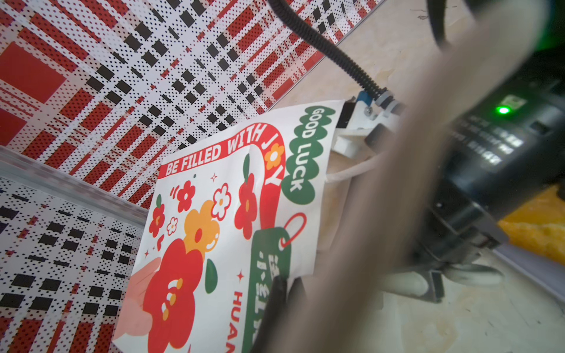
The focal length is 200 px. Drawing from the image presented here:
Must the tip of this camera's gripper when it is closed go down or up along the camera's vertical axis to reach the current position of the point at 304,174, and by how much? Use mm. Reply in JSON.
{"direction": "up", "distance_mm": 51}

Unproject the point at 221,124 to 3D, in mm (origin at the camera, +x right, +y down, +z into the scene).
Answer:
(-180, -130, 551)

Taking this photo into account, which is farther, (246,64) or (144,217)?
(144,217)

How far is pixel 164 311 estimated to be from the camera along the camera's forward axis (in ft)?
0.49

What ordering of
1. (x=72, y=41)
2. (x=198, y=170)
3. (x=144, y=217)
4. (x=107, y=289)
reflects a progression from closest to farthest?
(x=198, y=170)
(x=72, y=41)
(x=107, y=289)
(x=144, y=217)

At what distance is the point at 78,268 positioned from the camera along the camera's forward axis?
393mm

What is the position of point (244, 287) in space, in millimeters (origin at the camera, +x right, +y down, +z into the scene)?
(-24, 62, 116)

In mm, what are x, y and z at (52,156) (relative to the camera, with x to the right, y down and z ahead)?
(-505, -35, 427)

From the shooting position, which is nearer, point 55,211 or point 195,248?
point 195,248

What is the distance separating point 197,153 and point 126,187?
0.45m

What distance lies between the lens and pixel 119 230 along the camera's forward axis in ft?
1.67

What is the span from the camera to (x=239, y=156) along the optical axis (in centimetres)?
16.2

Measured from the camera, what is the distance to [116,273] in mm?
443

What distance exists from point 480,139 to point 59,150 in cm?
66.8

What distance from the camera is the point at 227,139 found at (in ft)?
0.63

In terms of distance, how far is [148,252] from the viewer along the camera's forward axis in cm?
20.0

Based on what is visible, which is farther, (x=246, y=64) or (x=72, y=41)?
(x=246, y=64)

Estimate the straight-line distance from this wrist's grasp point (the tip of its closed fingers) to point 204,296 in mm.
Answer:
71

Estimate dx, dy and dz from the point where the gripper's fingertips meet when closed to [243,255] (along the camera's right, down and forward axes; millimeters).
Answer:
(-26, -3, 31)

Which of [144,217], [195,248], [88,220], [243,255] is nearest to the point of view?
[243,255]

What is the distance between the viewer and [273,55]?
0.52 metres

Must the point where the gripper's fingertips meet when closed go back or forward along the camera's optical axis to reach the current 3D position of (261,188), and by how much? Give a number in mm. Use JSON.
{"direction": "forward", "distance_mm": 35}

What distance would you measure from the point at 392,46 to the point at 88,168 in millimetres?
713

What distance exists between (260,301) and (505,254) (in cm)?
20.2

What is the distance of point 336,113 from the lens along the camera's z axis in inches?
5.01

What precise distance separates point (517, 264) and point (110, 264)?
0.66 metres

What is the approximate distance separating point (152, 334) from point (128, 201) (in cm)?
52.1
